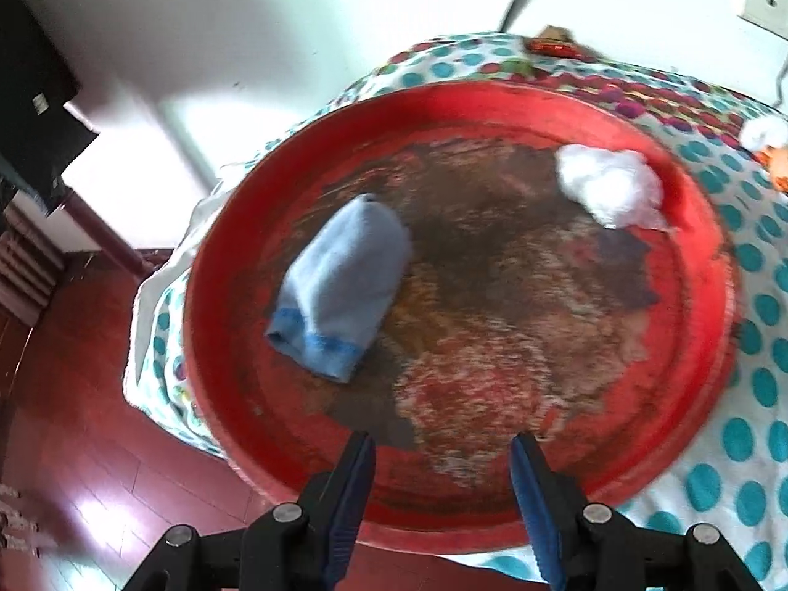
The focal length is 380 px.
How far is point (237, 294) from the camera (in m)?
0.23
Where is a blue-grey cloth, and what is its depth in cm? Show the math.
Location: (340, 287)
Endpoints: (301, 364), (381, 203)
Size in pixels = √((381 - 301)² + (364 - 203)²) = 180 px
Physical size ≈ 9.7 cm
Depth = focal length × physical size / size in pixels = 380 × 9.7 / 180 = 20.5 cm
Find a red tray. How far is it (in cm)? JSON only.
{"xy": [565, 329], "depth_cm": 19.3}
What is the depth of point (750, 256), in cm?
19.6
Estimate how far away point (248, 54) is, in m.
0.42
